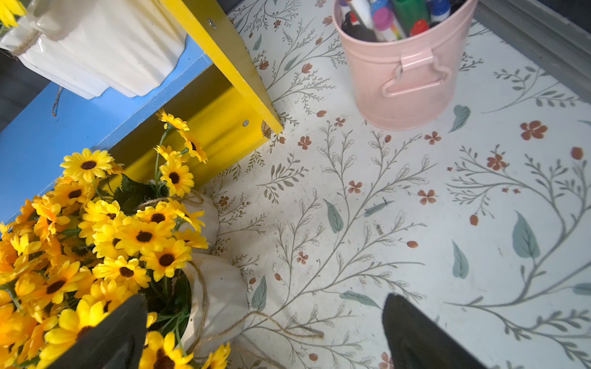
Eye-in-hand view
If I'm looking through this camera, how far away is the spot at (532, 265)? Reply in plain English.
Roughly 20.1 centimeters.

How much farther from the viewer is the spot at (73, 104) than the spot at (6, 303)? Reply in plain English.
About 11.5 centimeters further away.

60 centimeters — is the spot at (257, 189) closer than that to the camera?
Yes

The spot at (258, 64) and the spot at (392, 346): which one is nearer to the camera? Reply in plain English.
the spot at (392, 346)

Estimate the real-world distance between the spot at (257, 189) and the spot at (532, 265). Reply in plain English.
24.8 centimeters or so.

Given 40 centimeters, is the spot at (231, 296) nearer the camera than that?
Yes

